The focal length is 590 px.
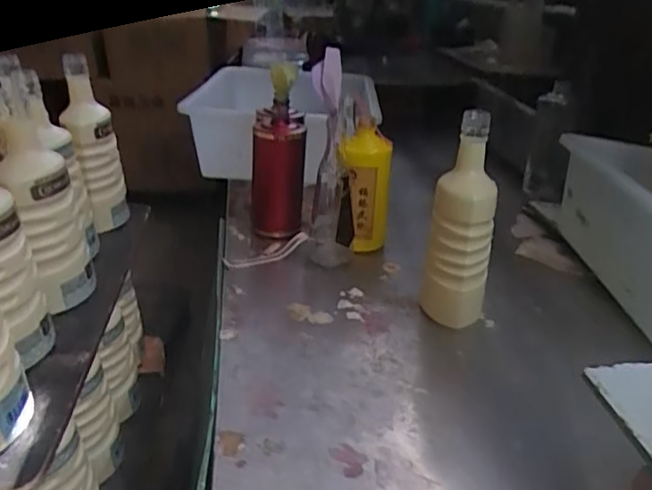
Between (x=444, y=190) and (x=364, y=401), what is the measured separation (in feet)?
0.797

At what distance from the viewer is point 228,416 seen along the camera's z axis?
1.810ft

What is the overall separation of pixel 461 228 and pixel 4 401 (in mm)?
468

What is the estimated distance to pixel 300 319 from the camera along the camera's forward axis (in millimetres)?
700

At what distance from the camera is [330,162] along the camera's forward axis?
70.5 cm

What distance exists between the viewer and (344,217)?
0.810 meters

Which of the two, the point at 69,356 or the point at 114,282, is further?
the point at 114,282

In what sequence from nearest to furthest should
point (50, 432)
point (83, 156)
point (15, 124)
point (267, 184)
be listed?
point (50, 432), point (15, 124), point (83, 156), point (267, 184)

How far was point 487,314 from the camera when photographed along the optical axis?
0.722 meters

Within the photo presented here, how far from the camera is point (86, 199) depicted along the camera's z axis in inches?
29.17

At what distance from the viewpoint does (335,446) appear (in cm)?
52.9

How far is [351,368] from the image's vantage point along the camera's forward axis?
0.623 meters

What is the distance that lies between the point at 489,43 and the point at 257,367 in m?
0.757

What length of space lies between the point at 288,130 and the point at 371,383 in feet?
1.065

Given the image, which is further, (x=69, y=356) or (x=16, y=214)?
(x=69, y=356)

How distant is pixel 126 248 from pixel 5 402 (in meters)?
0.394

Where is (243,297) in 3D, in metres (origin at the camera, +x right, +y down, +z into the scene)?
(-0.103, 0.065, 0.734)

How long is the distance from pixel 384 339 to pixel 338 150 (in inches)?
8.98

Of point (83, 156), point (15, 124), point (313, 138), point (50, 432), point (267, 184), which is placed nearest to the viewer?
point (50, 432)

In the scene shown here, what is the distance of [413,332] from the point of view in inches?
27.72

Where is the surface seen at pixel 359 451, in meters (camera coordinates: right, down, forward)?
(0.030, 0.186, 0.529)

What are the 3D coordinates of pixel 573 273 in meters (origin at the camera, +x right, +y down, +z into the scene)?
(0.350, 0.040, 0.829)
